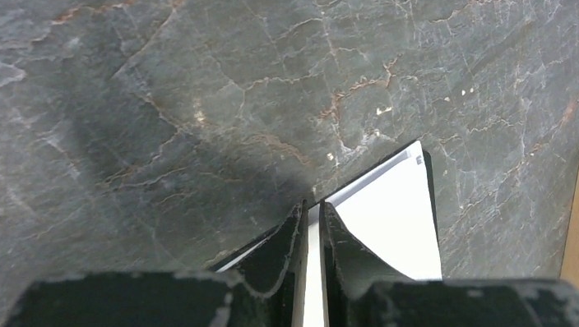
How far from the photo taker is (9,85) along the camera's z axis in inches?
3.80

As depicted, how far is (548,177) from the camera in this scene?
264 mm

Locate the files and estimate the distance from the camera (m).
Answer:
[391,223], 0.182 m

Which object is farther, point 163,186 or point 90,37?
point 163,186

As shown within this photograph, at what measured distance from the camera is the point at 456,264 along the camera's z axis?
22.8 centimetres

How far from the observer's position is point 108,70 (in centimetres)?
10.6

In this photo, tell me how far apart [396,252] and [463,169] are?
65 millimetres

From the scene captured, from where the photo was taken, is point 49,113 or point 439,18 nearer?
point 49,113

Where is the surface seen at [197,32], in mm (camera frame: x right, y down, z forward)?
(-28, -41, 114)

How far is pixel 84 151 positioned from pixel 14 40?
3.2cm

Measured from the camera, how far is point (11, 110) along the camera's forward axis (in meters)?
0.098

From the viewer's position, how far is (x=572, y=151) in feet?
0.898

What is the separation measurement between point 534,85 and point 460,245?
0.115 m

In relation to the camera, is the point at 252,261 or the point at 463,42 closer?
the point at 252,261

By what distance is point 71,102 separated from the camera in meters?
0.103

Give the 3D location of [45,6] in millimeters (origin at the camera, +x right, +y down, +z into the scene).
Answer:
(-62, -40, 96)

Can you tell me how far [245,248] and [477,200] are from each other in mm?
159

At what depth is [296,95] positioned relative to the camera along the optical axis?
0.137m
